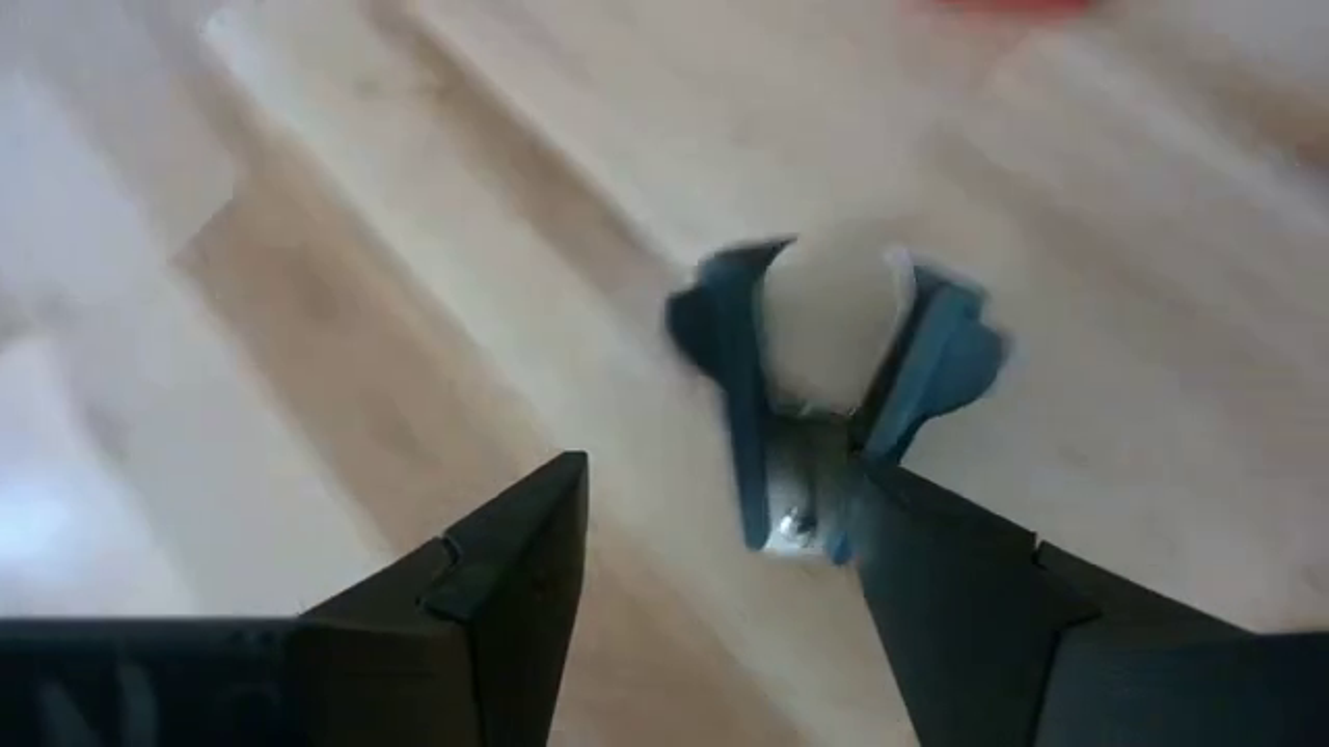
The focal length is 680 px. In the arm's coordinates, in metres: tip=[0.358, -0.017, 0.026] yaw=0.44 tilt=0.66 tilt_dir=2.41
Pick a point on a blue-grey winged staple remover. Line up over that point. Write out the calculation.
Blue-grey winged staple remover: pixel (831, 395)
Where the gripper would land: (751, 504)
Offset right in the image ~ 0.015 m
Offset up in the image ~ 0.020 m
Image right, in the arm's axes = (cos(yaw), sin(yaw)) = (cos(0.44), sin(0.44)) = (0.905, 0.426)
Image up, in the arm's axes = (-sin(yaw), cos(yaw)) = (-0.426, 0.905)
Move = offset right * image right + offset up * image up = 0.015 * (0.905, 0.426) + 0.020 * (-0.426, 0.905) = (0.005, 0.024) m
Target = tip + move = (0.358, -0.017) + (0.005, 0.024) = (0.363, 0.007) m
Distance to move = sqrt(0.005**2 + 0.024**2) = 0.025 m
Lined up to begin with (within 0.02 m)? 0.025 >= 0.02, so no
